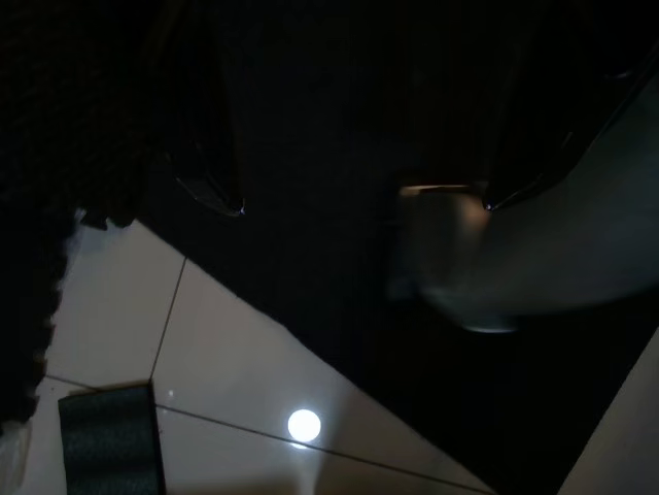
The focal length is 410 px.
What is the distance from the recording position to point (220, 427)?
1.995ft

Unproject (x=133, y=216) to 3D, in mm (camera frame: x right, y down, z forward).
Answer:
(-308, -61, 638)

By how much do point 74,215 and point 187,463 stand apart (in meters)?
0.405

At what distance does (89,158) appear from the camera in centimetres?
56.7

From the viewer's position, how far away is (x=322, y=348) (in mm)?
609

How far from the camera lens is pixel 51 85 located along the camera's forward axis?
49.0 cm

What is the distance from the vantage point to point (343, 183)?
2.070 ft

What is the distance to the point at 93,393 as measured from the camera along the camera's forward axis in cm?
60.6

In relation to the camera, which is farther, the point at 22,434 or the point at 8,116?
the point at 22,434

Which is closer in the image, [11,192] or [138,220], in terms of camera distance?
[11,192]

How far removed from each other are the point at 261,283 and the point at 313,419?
0.215m

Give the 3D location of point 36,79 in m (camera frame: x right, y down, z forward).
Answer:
(-0.347, -0.207, 0.478)

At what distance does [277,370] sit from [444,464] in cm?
27.8

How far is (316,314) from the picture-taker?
2.017ft

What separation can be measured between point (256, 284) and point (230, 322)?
0.071 metres

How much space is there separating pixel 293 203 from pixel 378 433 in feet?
1.199

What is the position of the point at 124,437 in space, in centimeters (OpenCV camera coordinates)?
(-30.2, 26.8, 59.4)

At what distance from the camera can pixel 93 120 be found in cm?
53.9

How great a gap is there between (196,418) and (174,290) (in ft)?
0.642

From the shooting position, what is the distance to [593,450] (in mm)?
592
